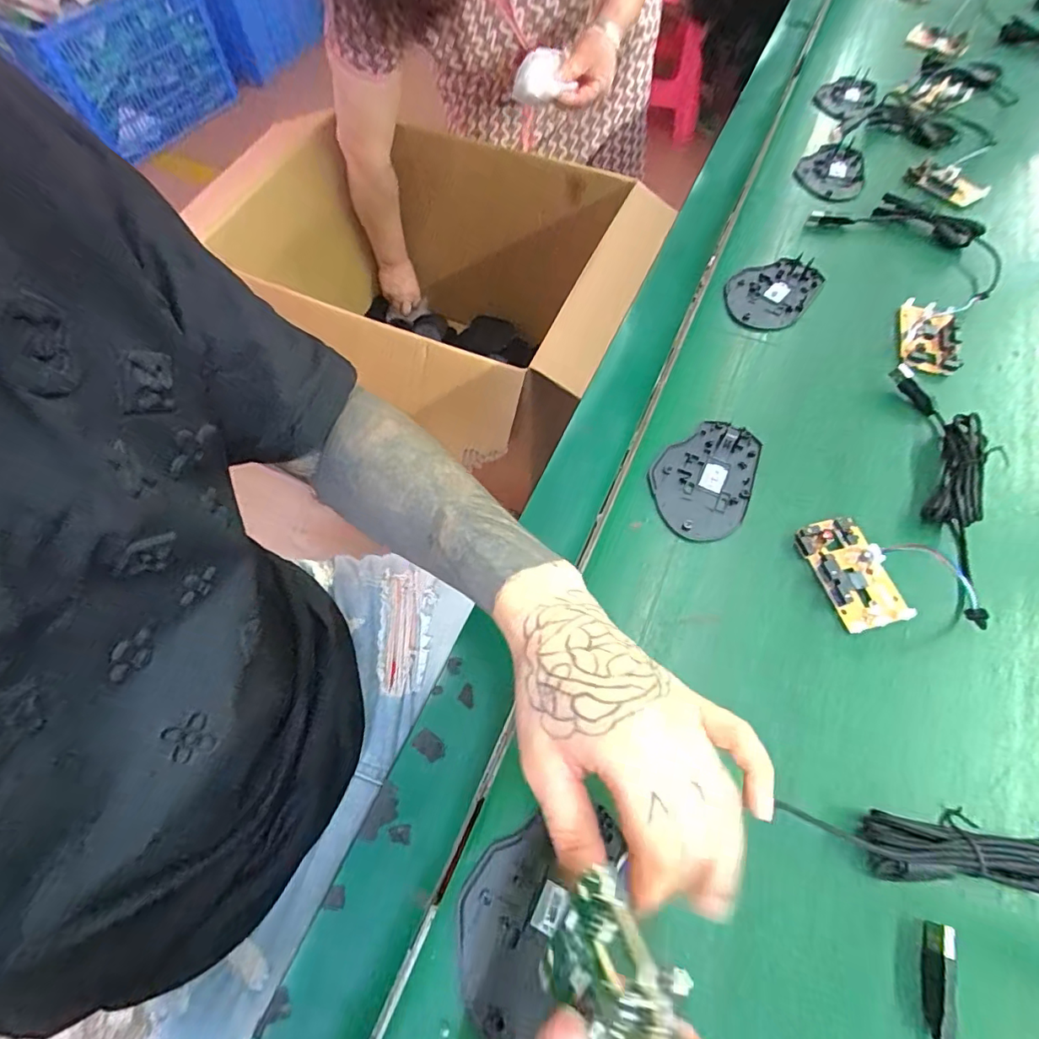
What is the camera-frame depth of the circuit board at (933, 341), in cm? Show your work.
Opposite edges: (930, 303), (930, 375)
Real span across the view ≈ 6.5 cm
Span in the image = 375 - 303 = 72 px
Focal length ≈ 520 px
Depth = focal length · real span / span in the image = 520 · 6.5 / 72 = 46.9 cm
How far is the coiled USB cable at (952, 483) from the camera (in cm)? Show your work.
Opposite edges: (910, 372), (964, 616)
Real span across the view ≈ 18.7 cm
Span in the image = √((964 - 910)² + (616 - 372)²) = 250 px
Depth = focal length · real span / span in the image = 520 · 18.7 / 250 = 38.9 cm
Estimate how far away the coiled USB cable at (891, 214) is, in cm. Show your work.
Opposite edges: (812, 212), (991, 293)
Real span across the view ≈ 20.3 cm
Span in the image = √((991 - 812)² + (293 - 212)²) = 196 px
Depth = focal length · real span / span in the image = 520 · 20.3 / 196 = 53.9 cm
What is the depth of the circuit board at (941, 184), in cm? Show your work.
Opposite edges: (911, 167), (979, 201)
Real span across the view ≈ 8.7 cm
Span in the image = √((979 - 911)² + (201 - 167)²) = 76 px
Depth = focal length · real span / span in the image = 520 · 8.7 / 76 = 59.5 cm
